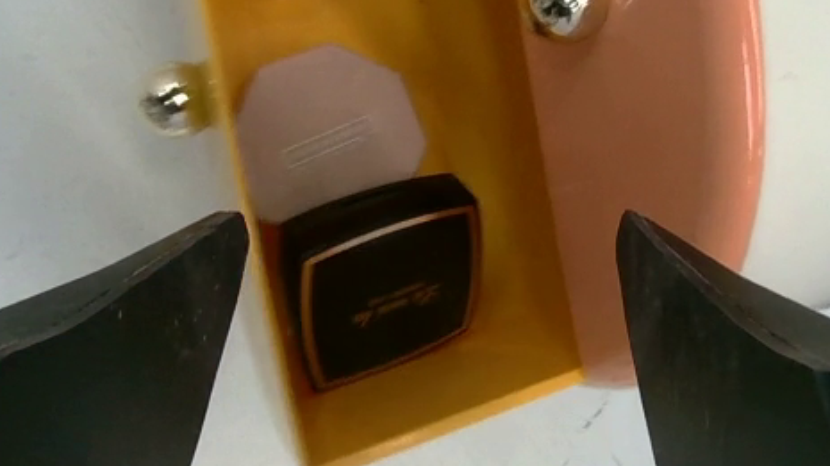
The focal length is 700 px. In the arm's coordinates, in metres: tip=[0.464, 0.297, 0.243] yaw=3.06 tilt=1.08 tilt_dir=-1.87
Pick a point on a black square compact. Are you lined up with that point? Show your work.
Black square compact: pixel (384, 282)
Spot straight below the gripper: (351, 237)
Error right in the image ≈ 0.013 m
Error up in the image ≈ -0.014 m
Image right, in the arm's axes = (cos(yaw), sin(yaw)) = (cos(3.06), sin(3.06)) = (-0.997, 0.082)
Image up, in the arm's axes = (-sin(yaw), cos(yaw)) = (-0.082, -0.997)
Move = error right · image right + error up · image up = 0.013 · (-0.997, 0.082) + (-0.014) · (-0.082, -0.997) = (-0.012, 0.015) m
New position = tip + move = (0.464, 0.297) + (-0.012, 0.015) = (0.452, 0.312) m
Distance to move = √((-0.012)² + 0.015²) = 0.019 m
Lined up (within 0.02 m)? 0.019 < 0.02, so yes
